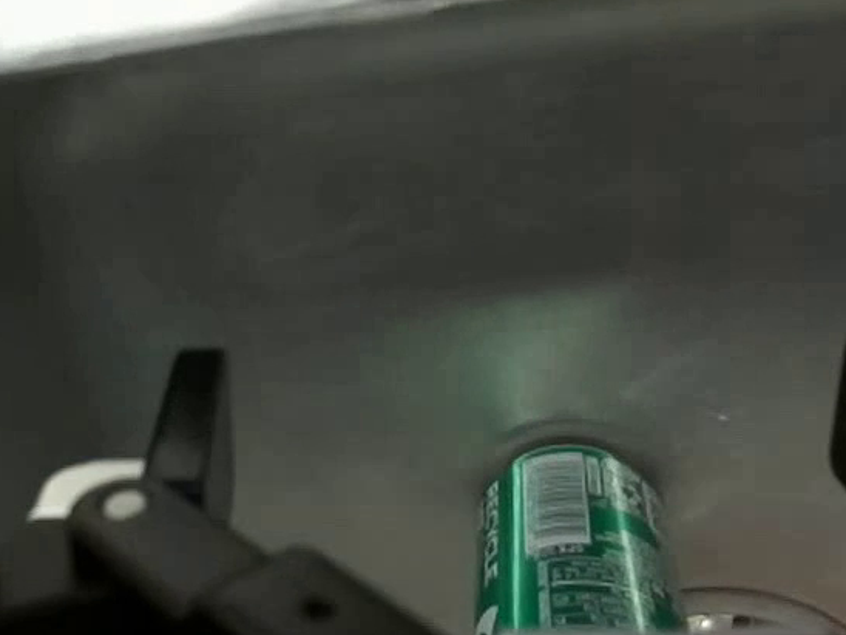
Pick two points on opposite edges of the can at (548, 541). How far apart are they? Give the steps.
Real span: about 4.7 cm
Edge pixels: (481, 545), (661, 536)
Span in pixels = sqrt((661 - 481)^2 + (545 - 536)^2) = 180 px
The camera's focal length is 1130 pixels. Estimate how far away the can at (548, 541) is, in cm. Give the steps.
Depth = focal length * real span / span in pixels = 1130 * 4.7 / 180 = 29.5 cm
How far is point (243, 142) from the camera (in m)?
0.289
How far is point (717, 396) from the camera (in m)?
0.316
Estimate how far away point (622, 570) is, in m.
0.282
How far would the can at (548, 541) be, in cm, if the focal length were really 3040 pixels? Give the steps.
Depth = focal length * real span / span in pixels = 3040 * 4.7 / 180 = 79.4 cm
